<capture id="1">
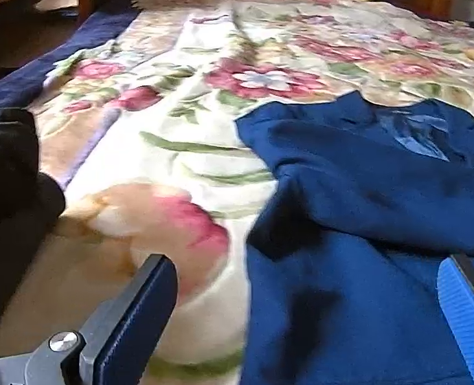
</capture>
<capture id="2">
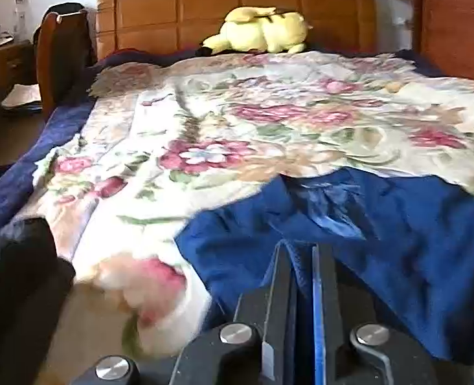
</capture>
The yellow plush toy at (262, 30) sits 161.2 centimeters from the camera.
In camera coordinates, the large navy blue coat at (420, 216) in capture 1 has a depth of 30.4 centimeters.
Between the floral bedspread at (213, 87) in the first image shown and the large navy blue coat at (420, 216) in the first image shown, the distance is 39.1 centimeters.
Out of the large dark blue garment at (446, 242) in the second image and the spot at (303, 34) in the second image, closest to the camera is the large dark blue garment at (446, 242) in the second image.
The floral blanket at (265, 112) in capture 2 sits 109.5 centimeters from the camera.
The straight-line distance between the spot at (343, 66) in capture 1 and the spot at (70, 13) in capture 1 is 102.7 centimeters.
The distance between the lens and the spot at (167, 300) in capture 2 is 43.9 centimeters.
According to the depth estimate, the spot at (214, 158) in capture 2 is 79.9 centimeters from the camera.
